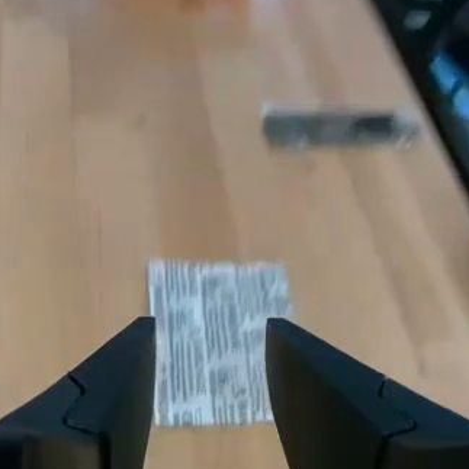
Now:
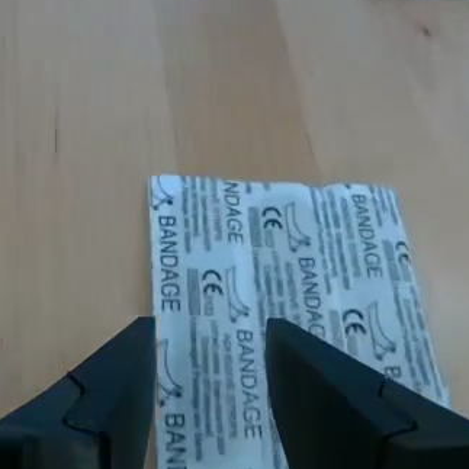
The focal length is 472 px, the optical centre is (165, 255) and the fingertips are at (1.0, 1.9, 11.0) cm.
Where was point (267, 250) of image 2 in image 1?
[211, 300]
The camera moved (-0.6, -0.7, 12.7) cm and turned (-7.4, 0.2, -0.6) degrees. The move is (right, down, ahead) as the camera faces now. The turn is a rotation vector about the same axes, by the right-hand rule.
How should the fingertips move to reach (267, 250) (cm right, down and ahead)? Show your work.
Same point in image 1: (211, 300)
Lens distortion: small
Without the rotation = (211, 300) rotated by (7.4, -0.2, 0.6) degrees = (209, 239)
Disparity in x = 209 - 267 = -58 px
Pixels from centre = 209 - 165 = 44 px
Depth = (focal length · move right - pixels from centre · move ahead) / disparity = (472 · (-0.6) - 44 · 12.7) / (-58) = (-283.2 - 558.8) / (-58) = -842 / (-58) = 14.5 cm
Right of the camera = (x - centre x) · depth / focal length = (267 - 165) · 14.5 / 472 = 3.1 cm
Down from the camera = (y - centre y) · depth / focal length = (250 - 255) · 14.5 / 472 = -0.2 cm
From the fingertips = (right, down, depth) - fingertips = (3.1, -0.2, 14.5) - (1.0, 1.9, 11.0) = (2.1, -2.1, 3.5) cm
Between the fingers? no
